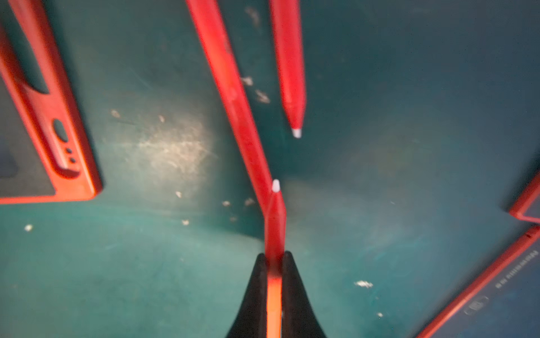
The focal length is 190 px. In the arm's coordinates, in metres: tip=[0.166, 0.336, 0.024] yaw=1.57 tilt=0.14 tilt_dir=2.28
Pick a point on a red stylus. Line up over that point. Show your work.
Red stylus: at (275, 222)
Where the gripper would land: (271, 266)
Error right in the image ≈ 0.001 m
Error up in the image ≈ 0.024 m
Image right, in the arm's axes = (cos(yaw), sin(yaw)) = (cos(1.57), sin(1.57)) = (0.001, 1.000)
Image up, in the arm's axes = (-sin(yaw), cos(yaw)) = (-1.000, 0.001)
Move = error right × image right + error up × image up = 0.001 × (0.001, 1.000) + 0.024 × (-1.000, 0.001) = (-0.024, 0.001) m
New position = tip + move = (0.166, 0.336) + (-0.024, 0.001) = (0.142, 0.337) m
Distance to move = √((-0.024)² + 0.001²) = 0.024 m
Lined up to begin with (within 0.02 m)? 0.024 ≥ 0.02, so no
